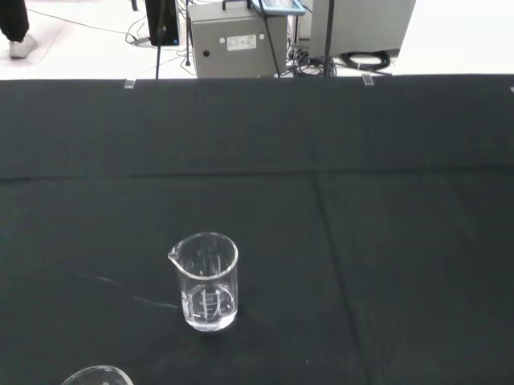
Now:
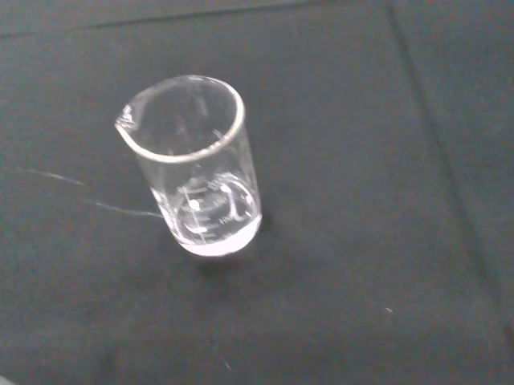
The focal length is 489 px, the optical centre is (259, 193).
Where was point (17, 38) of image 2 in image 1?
[65, 178]
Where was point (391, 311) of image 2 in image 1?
[308, 362]
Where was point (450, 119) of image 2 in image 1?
[344, 254]
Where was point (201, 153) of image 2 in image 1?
[214, 276]
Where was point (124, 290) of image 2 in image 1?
[157, 350]
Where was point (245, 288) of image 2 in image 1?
[228, 350]
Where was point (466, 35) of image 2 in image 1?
[357, 202]
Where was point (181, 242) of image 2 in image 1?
[191, 322]
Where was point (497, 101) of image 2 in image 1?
[371, 245]
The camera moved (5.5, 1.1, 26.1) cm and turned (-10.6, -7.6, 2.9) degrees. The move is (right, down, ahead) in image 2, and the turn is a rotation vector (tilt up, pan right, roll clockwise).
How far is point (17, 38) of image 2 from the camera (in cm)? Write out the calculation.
In image 1: (65, 178)
Lens distortion: small
Corrected for the turn = (65, 178) rotated by (10.6, 7.6, -2.9) degrees = (131, 97)
Disparity in x = 131 - 17 = 114 px
Pixels from centre = 131 - 259 = -128 px
Depth = (focal length × move right - pixels from centre × move ahead) / disparity = (489 × 5.5 - (-128) × 26.1) / 114 = (2689.5 - (-3340.8)) / 114 = 6030.3 / 114 = 52.9 cm
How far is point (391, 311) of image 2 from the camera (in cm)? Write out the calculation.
In image 1: (308, 362)
Lens distortion: small
Corrected for the turn = (308, 362) rotated by (10.6, 7.6, -2.9) degrees = (377, 264)
Disparity in y = 264 - 311 = -47 px
Pixels from centre = 264 - 193 = 71 px
Depth = (focal length × move down - pixels from centre × move ahead) / disparity = (489 × 1.1 - 71 × 26.1) / (-47) = (537.9 - 1853.1) / (-47) = -1315.2 / (-47) = 28.0 cm
